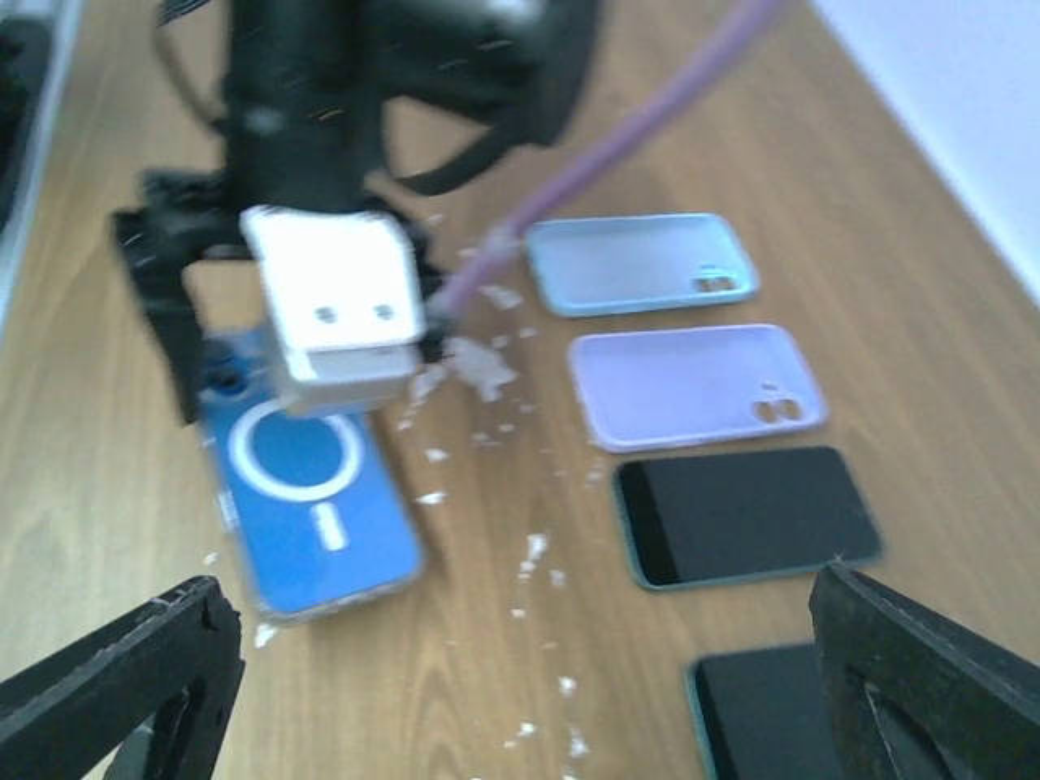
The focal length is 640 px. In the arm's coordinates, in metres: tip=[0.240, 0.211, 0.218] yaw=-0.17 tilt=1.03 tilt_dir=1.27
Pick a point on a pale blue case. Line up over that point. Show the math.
Pale blue case: at (597, 267)
Going straight down, the gripper lands at: (424, 725)
Offset right in the picture ≈ 0.093 m
Offset up in the picture ≈ 0.273 m
Picture right, in the arm's axes = (cos(yaw), sin(yaw)) = (cos(-0.17), sin(-0.17)) = (0.986, -0.169)
Picture up, in the arm's axes = (-sin(yaw), cos(yaw)) = (0.169, 0.986)
Move = offset right × picture right + offset up × picture up = 0.093 × (0.986, -0.169) + 0.273 × (0.169, 0.986) = (0.138, 0.253) m
Target = tip + move = (0.240, 0.211) + (0.138, 0.253) = (0.378, 0.464) m
Length of the move = √(0.138² + 0.253²) = 0.288 m
Lined up already (within 0.02 m)? 0.288 ≥ 0.02, so no
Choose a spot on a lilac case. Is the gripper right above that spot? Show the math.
Lilac case: at (699, 385)
Going straight down, the gripper lands at: (424, 725)
Offset right in the picture ≈ 0.152 m
Offset up in the picture ≈ 0.186 m
Picture right, in the arm's axes = (cos(yaw), sin(yaw)) = (cos(-0.17), sin(-0.17)) = (0.986, -0.169)
Picture up, in the arm's axes = (-sin(yaw), cos(yaw)) = (0.169, 0.986)
Move = offset right × picture right + offset up × picture up = 0.152 × (0.986, -0.169) + 0.186 × (0.169, 0.986) = (0.181, 0.158) m
Target = tip + move = (0.240, 0.211) + (0.181, 0.158) = (0.421, 0.369) m
Length of the move = √(0.181² + 0.158²) = 0.240 m
Lined up (within 0.02 m)? 0.240 ≥ 0.02, so no
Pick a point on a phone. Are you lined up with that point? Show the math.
Phone: at (727, 519)
Going straight down, the gripper lands at: (424, 725)
Offset right in the picture ≈ 0.152 m
Offset up in the picture ≈ 0.099 m
Picture right, in the arm's axes = (cos(yaw), sin(yaw)) = (cos(-0.17), sin(-0.17)) = (0.986, -0.169)
Picture up, in the arm's axes = (-sin(yaw), cos(yaw)) = (0.169, 0.986)
Move = offset right × picture right + offset up × picture up = 0.152 × (0.986, -0.169) + 0.099 × (0.169, 0.986) = (0.167, 0.072) m
Target = tip + move = (0.240, 0.211) + (0.167, 0.072) = (0.407, 0.283) m
Length of the move = √(0.167² + 0.072²) = 0.182 m
Lined up (within 0.02 m)? 0.182 ≥ 0.02, so no
